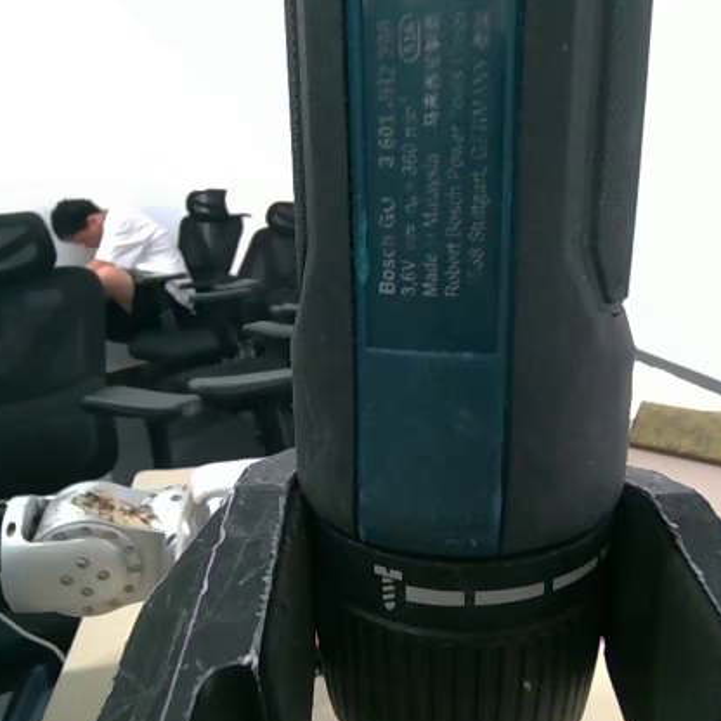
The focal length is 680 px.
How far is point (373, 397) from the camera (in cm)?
6.6
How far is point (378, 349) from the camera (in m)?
0.064
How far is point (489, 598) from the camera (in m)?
0.070
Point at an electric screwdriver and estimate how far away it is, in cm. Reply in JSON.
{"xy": [467, 115], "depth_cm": 5.8}
